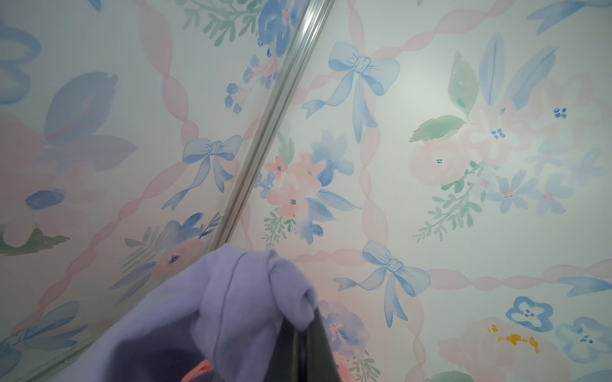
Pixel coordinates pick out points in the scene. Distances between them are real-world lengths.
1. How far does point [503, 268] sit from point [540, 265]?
0.049 m
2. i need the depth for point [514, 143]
0.353 m
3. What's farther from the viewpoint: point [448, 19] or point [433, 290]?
point [433, 290]
